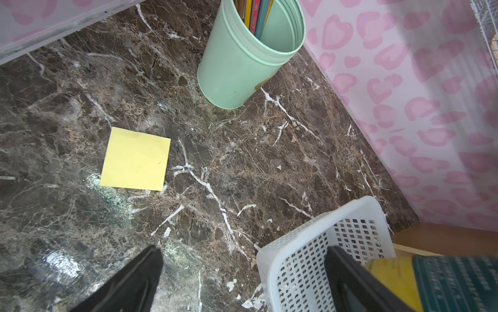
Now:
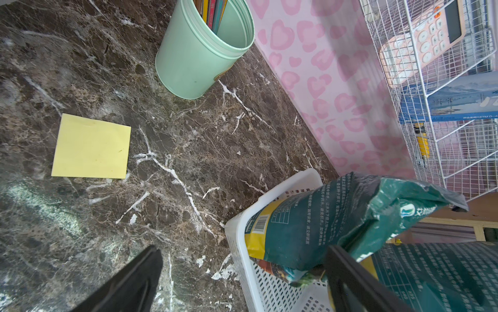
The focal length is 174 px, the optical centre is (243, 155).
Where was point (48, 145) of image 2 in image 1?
[99, 156]
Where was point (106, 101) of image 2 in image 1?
[151, 113]
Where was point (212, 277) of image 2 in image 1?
[243, 304]
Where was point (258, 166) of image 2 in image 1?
[301, 183]
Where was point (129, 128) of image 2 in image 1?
[169, 140]
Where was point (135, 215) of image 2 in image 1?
[169, 228]
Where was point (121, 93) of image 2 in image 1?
[164, 106]
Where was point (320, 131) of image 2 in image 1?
[381, 143]
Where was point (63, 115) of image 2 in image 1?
[113, 128]
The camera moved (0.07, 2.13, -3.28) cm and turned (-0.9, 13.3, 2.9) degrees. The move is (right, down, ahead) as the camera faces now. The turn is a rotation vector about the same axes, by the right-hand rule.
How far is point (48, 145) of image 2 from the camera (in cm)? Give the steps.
Match in image 1: (99, 156)
Lens distortion: small
Corrected for the turn = (99, 156) rotated by (0.9, -13.3, -2.9) degrees = (13, 164)
Disparity in x = 13 - 48 = -35 px
Pixels from centre = 13 - 243 = -230 px
Depth = (focal length * move right - pixels from centre * move ahead) / disparity = (174 * 0.07 - (-230) * (-3.28)) / (-35) = (12.18 - 754.4) / (-35) = -742.22 / (-35) = 21.2 cm
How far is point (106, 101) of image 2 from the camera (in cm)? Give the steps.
Match in image 1: (151, 113)
Lens distortion: small
Corrected for the turn = (151, 113) rotated by (0.9, -13.3, -2.9) degrees = (88, 109)
Disparity in x = 88 - 106 = -18 px
Pixels from centre = 88 - 243 = -155 px
Depth = (focal length * move right - pixels from centre * move ahead) / disparity = (174 * 0.07 - (-155) * (-3.28)) / (-18) = (12.18 - 508.4) / (-18) = -496.22 / (-18) = 27.6 cm
